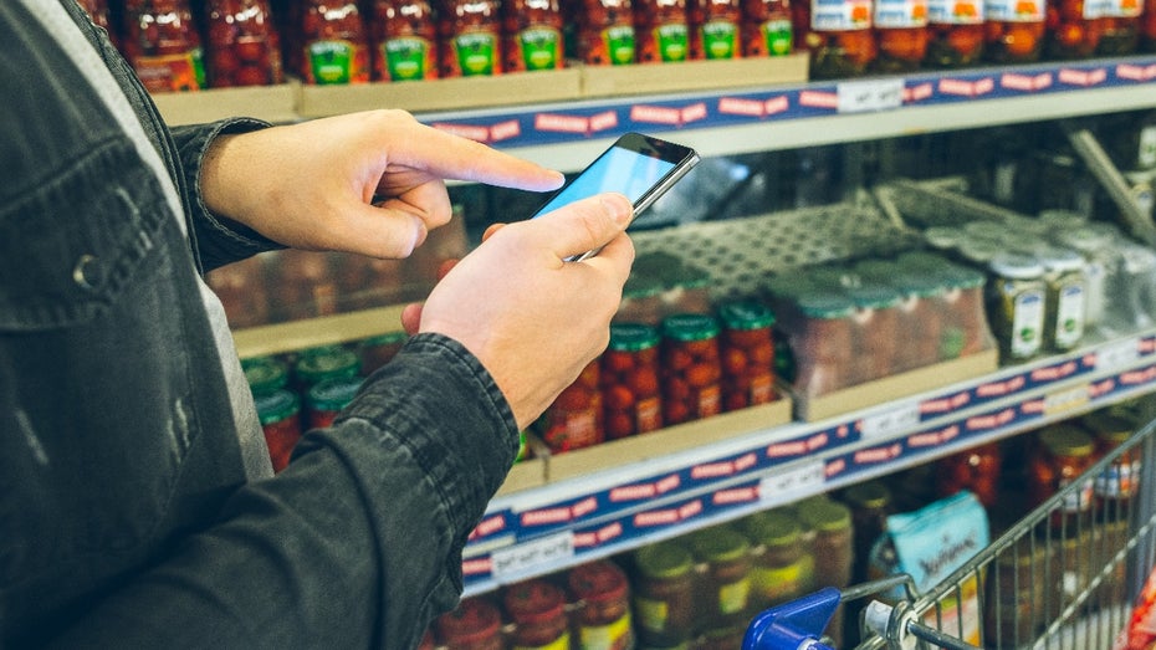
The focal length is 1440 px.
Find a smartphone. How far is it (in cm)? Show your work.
Position in the image: (628, 174)
Edges: (531, 218), (692, 149)
Span in the image = sqrt((692 - 531)^2 + (218 - 149)^2) = 175 px
Actual span: about 9.5 cm
Depth = focal length * actual span / span in the image = 1440 * 9.5 / 175 = 78.2 cm
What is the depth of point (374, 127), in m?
0.67
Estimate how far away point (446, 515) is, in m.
0.58
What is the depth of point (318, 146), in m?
0.67
